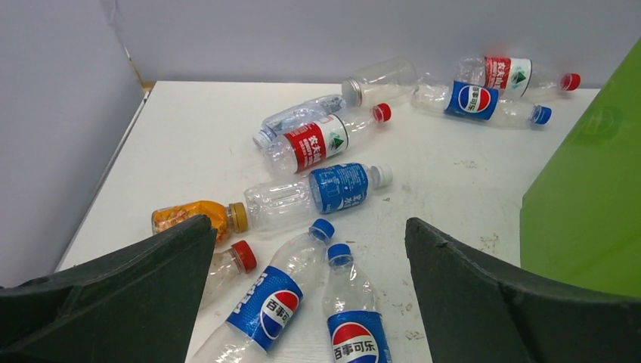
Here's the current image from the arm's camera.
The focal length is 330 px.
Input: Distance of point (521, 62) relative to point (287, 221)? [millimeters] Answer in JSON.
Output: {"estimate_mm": 516}
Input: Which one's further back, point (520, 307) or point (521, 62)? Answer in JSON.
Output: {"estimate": "point (521, 62)"}
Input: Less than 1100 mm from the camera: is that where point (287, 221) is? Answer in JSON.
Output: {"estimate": true}
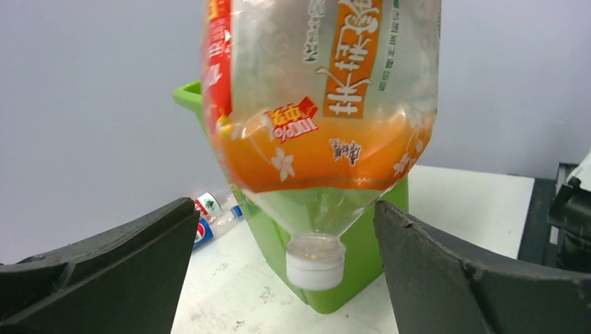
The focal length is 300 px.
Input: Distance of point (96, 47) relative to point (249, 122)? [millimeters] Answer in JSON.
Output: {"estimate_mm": 667}
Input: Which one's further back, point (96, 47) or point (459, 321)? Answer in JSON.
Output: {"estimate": "point (96, 47)"}
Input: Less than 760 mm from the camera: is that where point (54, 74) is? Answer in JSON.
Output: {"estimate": true}
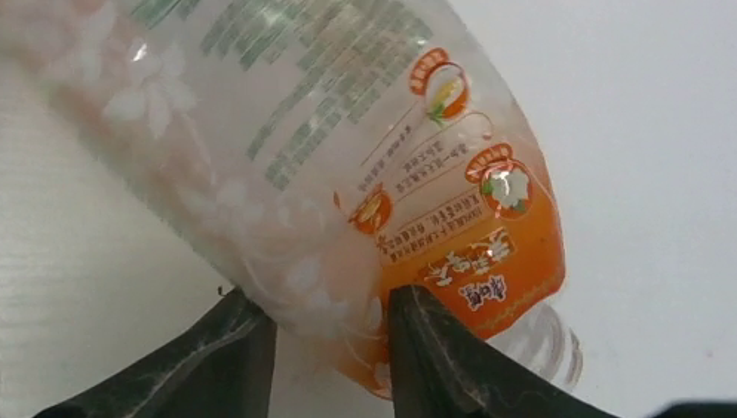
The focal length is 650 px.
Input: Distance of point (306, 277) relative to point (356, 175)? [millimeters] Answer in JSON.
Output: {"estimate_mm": 23}
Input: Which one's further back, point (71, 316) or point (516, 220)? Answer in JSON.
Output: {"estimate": "point (71, 316)"}
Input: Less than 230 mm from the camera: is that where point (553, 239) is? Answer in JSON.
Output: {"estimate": true}
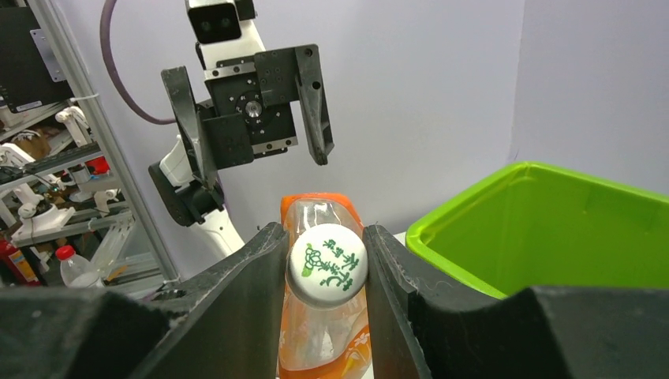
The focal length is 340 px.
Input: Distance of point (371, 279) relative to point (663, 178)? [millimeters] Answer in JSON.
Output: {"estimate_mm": 809}
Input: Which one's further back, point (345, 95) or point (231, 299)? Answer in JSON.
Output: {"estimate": "point (345, 95)"}
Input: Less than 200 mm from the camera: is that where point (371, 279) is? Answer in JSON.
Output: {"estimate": true}
